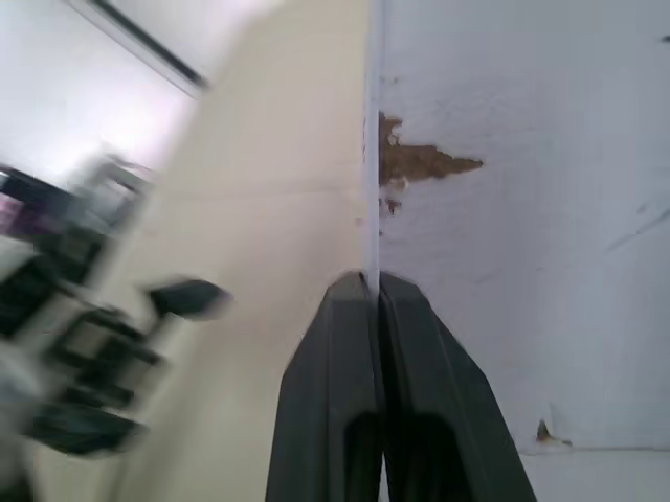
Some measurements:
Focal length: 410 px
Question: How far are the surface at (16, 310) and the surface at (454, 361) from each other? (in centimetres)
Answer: around 25.0cm

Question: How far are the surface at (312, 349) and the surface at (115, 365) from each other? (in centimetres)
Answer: around 22.1cm

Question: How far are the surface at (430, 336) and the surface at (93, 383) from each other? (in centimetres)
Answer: around 23.8cm

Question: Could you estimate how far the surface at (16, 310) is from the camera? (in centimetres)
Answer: around 22.4cm

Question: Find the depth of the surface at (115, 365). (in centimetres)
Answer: around 24.4cm

